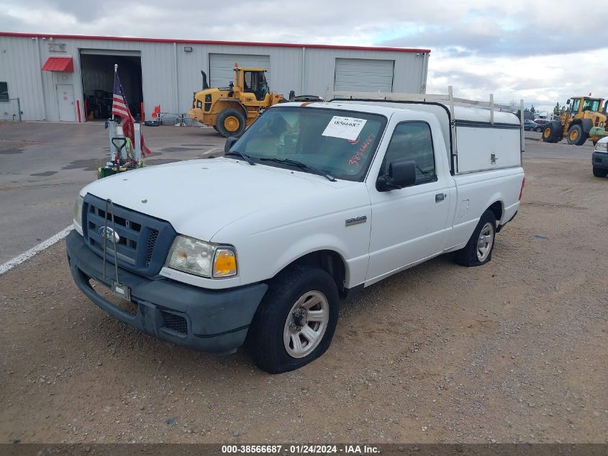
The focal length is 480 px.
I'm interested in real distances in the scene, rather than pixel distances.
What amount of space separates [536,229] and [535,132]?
40.2m

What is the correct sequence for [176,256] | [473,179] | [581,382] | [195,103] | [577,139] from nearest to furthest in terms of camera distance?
[176,256] < [581,382] < [473,179] < [195,103] < [577,139]

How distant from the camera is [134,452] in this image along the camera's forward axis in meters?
2.64

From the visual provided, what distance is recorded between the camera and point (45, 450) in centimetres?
262

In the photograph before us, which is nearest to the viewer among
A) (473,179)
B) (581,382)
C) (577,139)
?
(581,382)

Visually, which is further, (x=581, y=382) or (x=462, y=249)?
(x=462, y=249)

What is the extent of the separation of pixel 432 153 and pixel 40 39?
30955mm

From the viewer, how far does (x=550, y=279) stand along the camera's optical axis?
18.5 feet

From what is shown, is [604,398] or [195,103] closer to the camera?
[604,398]

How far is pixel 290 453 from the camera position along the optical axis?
106 inches

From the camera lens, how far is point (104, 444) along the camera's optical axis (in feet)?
8.82

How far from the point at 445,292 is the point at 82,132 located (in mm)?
22159

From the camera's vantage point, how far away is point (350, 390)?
3.31m

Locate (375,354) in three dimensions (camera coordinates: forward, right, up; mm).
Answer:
(3785, 563, -1001)

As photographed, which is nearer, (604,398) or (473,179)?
(604,398)

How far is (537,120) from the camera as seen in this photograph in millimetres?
49375

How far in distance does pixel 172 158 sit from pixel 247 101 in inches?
337

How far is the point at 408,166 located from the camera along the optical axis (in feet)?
12.1

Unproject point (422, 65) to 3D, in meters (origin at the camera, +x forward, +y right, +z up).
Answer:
(30.58, 7.54, 10.34)

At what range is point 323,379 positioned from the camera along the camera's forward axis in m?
3.41

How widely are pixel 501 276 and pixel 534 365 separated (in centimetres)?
208

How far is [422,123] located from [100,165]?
919 cm

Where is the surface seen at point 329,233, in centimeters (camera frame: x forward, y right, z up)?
(339, 18, -4)
